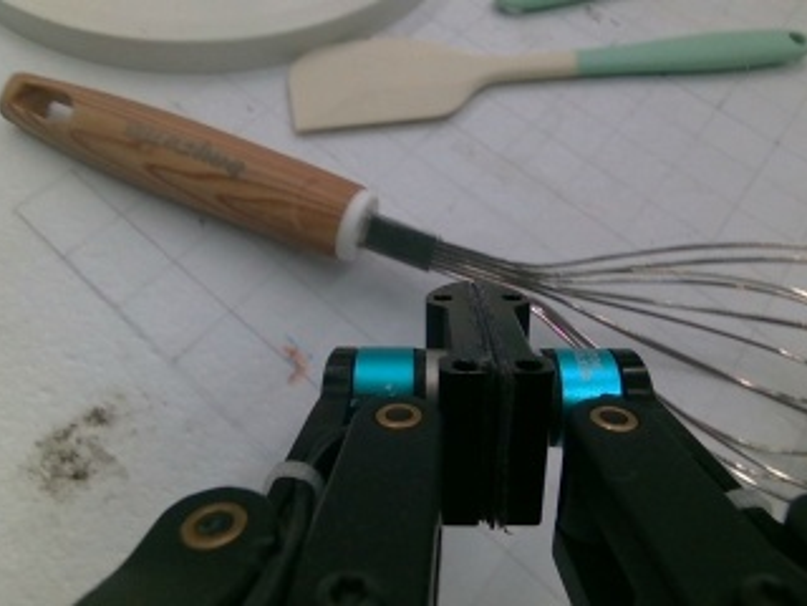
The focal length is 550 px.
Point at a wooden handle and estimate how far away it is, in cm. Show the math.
Location: (180, 157)
Opposite edges: (170, 197), (197, 123)
Span in pixels = √((197 − 170)² + (197 − 123)²) = 79 px
True span ≈ 2.2 cm
Depth = focal length × true span / span in pixels = 550 × 2.2 / 79 = 15.3 cm
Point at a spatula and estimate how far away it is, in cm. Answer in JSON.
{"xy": [379, 82], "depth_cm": 18.9}
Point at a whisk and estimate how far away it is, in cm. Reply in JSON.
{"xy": [780, 369], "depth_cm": 15.8}
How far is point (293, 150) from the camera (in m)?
0.178
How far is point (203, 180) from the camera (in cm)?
14.9
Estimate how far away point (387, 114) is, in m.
0.184
